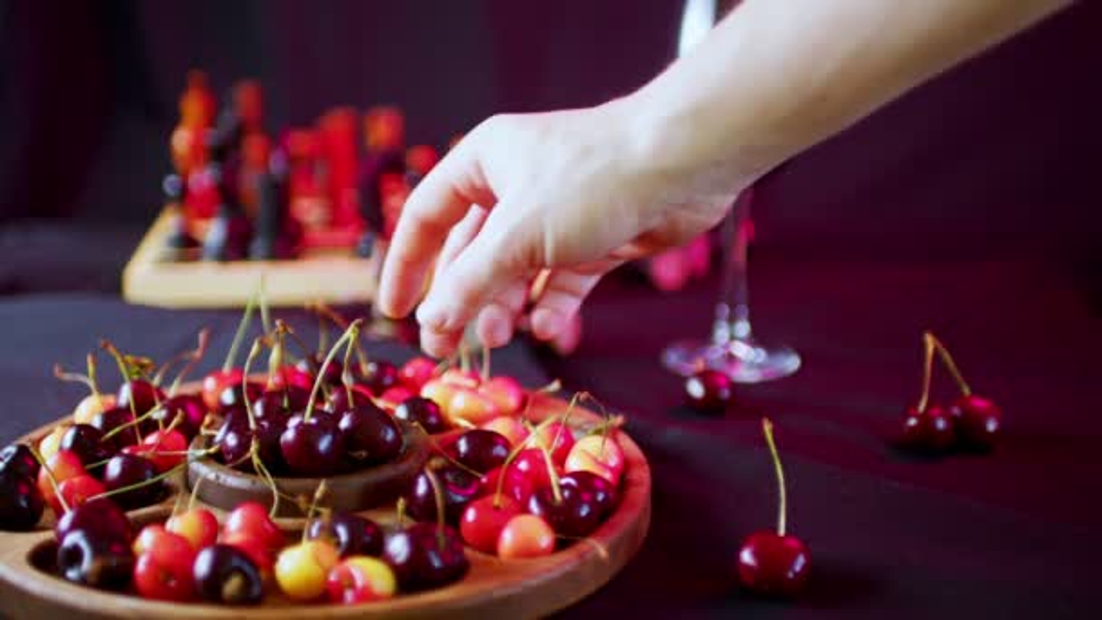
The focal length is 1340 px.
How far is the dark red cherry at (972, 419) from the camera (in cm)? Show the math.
Edges: (975, 393), (975, 451)
Real size ~ 3.4 cm
Size in pixels = 451 - 393 = 58 px
Depth = focal length * real size / size in pixels = 1340 * 3.4 / 58 = 78.6 cm
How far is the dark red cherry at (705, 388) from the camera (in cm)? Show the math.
Edges: (684, 390), (733, 390)
Real size ~ 3.2 cm
Size in pixels = 733 - 684 = 49 px
Depth = focal length * real size / size in pixels = 1340 * 3.2 / 49 = 87.5 cm
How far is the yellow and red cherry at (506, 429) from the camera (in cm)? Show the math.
Edges: (491, 418), (525, 437)
Real size ~ 2.0 cm
Size in pixels = sqrt((525 - 491)**2 + (437 - 418)**2) = 39 px
Depth = focal length * real size / size in pixels = 1340 * 2.0 / 39 = 68.7 cm
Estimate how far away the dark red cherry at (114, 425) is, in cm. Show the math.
Edges: (117, 406), (117, 450)
Real size ~ 2.3 cm
Size in pixels = 450 - 406 = 44 px
Depth = focal length * real size / size in pixels = 1340 * 2.3 / 44 = 70.0 cm
